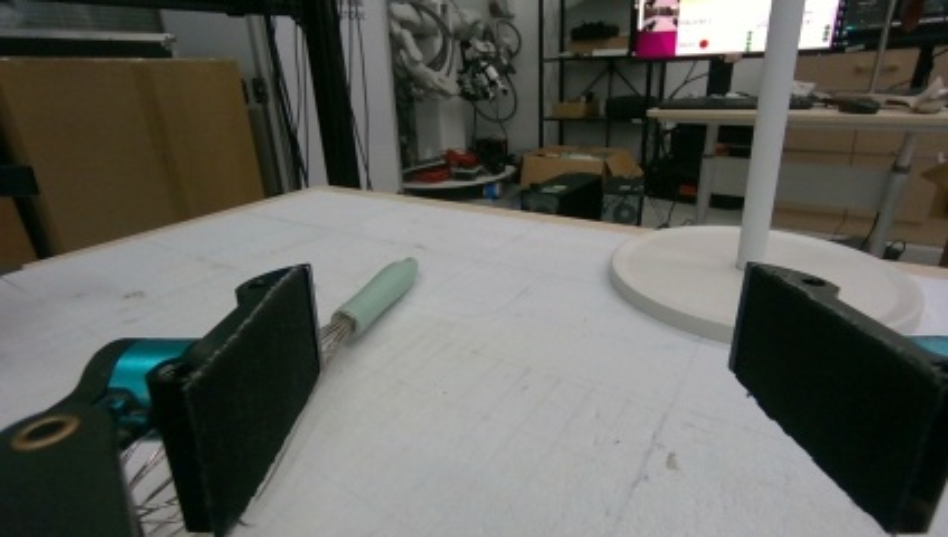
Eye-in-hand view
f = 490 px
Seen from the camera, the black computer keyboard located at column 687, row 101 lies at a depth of 160.7 centimetres.
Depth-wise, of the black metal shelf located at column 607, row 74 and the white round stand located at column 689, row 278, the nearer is the white round stand.
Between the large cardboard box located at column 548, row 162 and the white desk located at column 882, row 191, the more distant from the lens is the large cardboard box.
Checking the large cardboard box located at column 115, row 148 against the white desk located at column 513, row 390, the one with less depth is the white desk.
